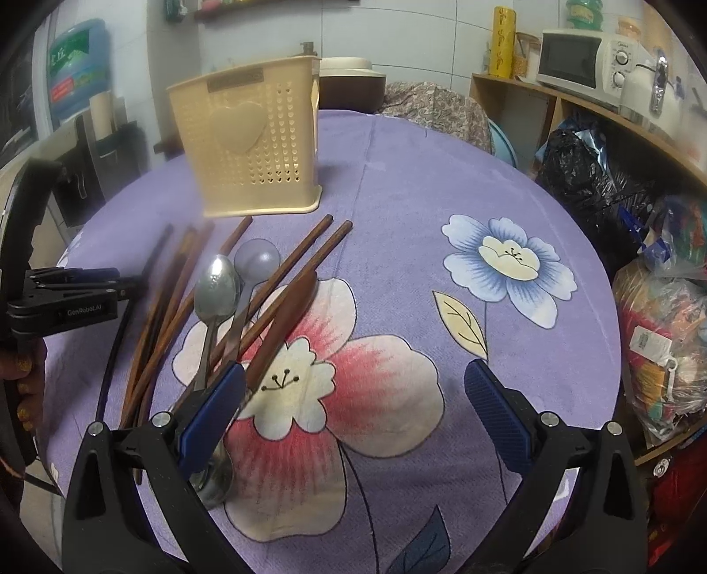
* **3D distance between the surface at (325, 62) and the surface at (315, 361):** 78 cm.
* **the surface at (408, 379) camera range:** 14 cm.
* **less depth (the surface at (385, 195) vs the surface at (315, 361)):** The surface at (315, 361).
